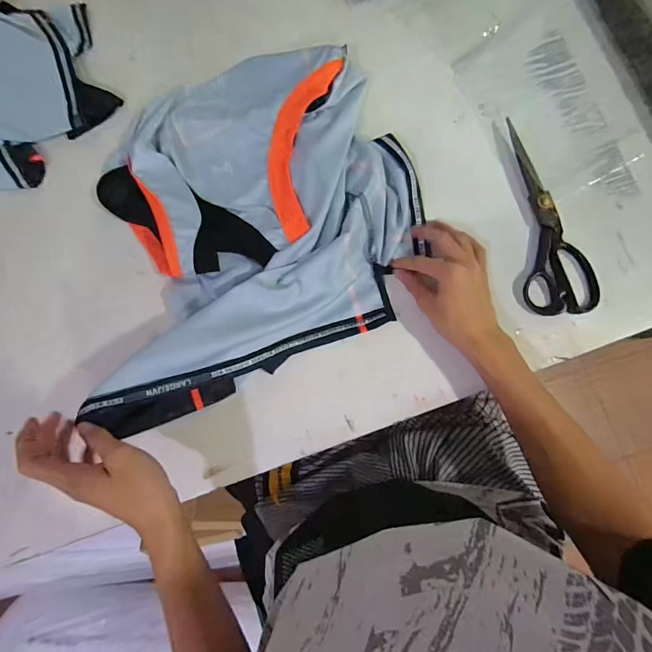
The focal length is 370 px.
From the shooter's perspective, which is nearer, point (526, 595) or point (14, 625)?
point (526, 595)

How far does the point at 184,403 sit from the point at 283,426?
0.372 ft

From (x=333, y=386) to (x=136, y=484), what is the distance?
0.711 ft

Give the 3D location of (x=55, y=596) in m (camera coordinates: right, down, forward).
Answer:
(-0.803, 0.805, 1.097)

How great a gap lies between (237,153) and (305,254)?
0.583 feet

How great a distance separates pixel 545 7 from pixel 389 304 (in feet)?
1.416

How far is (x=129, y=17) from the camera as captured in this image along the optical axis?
1.783 feet

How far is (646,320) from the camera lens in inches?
16.10

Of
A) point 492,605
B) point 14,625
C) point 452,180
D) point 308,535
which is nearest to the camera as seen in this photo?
point 492,605

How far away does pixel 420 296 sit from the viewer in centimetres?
41.3

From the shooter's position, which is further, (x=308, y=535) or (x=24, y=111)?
(x=24, y=111)

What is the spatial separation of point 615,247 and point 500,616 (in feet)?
1.309

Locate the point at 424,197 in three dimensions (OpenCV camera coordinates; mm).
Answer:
(125, -163, 468)

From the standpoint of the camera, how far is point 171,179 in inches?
17.97

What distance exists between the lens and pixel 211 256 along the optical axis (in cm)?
44.4

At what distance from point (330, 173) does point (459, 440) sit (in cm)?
35.8

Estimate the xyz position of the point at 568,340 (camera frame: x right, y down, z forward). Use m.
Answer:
(0.271, 0.016, 0.413)

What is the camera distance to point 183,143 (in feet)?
1.541

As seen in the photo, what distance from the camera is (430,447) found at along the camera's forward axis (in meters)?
0.456

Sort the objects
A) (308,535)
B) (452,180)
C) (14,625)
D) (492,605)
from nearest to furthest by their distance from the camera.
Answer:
(492,605) < (308,535) < (452,180) < (14,625)

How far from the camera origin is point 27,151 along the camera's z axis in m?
0.502

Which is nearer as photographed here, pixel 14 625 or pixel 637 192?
pixel 637 192

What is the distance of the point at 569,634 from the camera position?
227 millimetres
